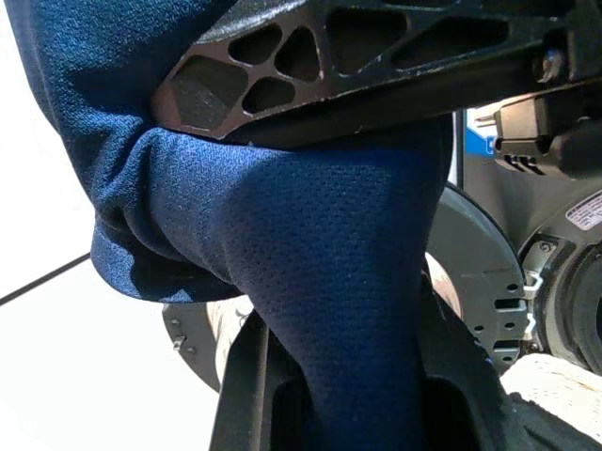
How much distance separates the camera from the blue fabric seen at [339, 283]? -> 6.7 cm
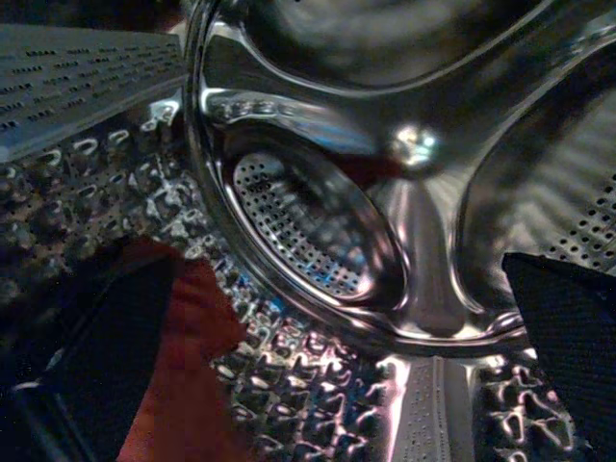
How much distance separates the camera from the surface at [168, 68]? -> 33.8 cm
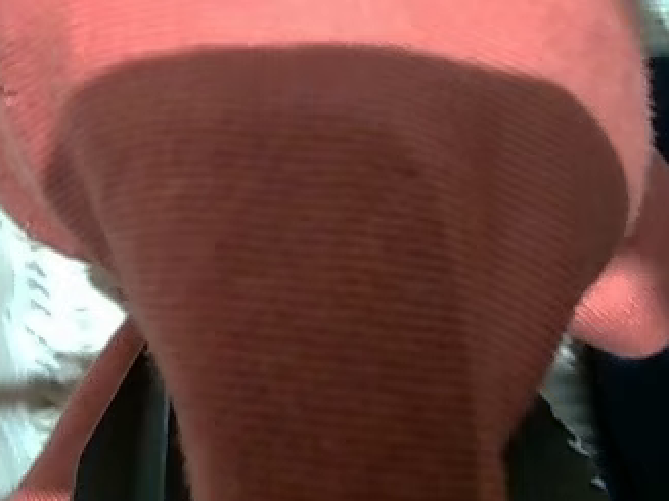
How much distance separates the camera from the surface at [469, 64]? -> 7.0 cm
